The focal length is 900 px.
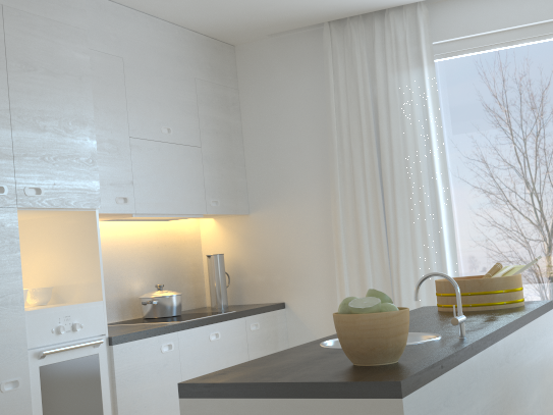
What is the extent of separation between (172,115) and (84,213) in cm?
126

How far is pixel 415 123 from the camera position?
555 centimetres

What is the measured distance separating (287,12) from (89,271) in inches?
85.0

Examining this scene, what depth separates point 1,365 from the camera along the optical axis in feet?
11.3

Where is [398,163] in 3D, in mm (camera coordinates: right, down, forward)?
(736, -266, 5582)

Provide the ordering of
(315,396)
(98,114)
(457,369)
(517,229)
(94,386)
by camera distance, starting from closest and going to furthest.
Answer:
(315,396) → (457,369) → (94,386) → (98,114) → (517,229)

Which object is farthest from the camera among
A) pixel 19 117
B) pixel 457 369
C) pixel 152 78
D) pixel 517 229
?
pixel 517 229

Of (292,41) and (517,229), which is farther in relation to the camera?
(292,41)

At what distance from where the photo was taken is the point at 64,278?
4.24 meters

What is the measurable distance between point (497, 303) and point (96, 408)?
1.83 metres

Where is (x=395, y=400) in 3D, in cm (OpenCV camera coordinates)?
(27, 45, 212)

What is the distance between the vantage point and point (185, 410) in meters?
2.35

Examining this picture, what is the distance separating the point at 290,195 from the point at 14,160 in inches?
102

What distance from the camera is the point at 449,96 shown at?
5.64 meters

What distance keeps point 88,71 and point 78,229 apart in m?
0.75

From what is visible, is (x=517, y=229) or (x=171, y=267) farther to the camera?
(x=171, y=267)

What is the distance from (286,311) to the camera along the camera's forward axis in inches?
235

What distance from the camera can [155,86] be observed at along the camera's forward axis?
5134 mm

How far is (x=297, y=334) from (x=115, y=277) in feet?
4.43

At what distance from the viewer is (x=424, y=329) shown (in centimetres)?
332

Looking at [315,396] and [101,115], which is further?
[101,115]

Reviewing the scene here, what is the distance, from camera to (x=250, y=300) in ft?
19.9

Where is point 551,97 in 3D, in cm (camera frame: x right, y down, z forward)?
(158, -64, 541)
